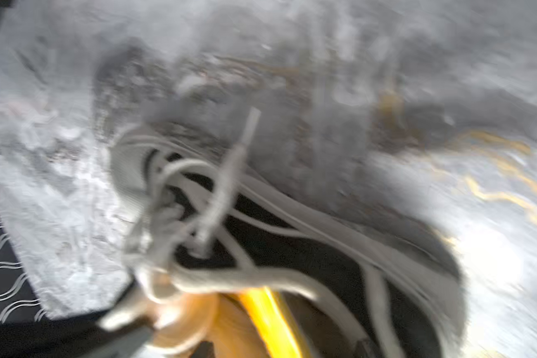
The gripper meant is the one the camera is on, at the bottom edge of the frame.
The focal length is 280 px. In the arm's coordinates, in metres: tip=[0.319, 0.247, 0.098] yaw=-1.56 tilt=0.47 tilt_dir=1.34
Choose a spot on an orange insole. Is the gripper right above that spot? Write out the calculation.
Orange insole: pixel (276, 325)
Where the gripper would land: (353, 238)
Offset right in the picture ≈ -0.017 m
Offset up in the picture ≈ -0.011 m
Picture right, in the arm's axes = (cos(yaw), sin(yaw)) = (cos(-1.56), sin(-1.56)) = (0.011, -1.000)
Picture up, in the arm's axes = (-sin(yaw), cos(yaw)) = (1.000, 0.011)
Move = offset right × picture right + offset up × picture up = -0.017 × (0.011, -1.000) + (-0.011) × (1.000, 0.011) = (-0.011, 0.017) m
New position = tip + move = (0.319, 0.247) + (-0.011, 0.017) = (0.308, 0.264) m
Length of the move = √((-0.011)² + 0.017²) = 0.02025 m
Lined up (within 0.02 m)? 0.02025 ≥ 0.02, so no
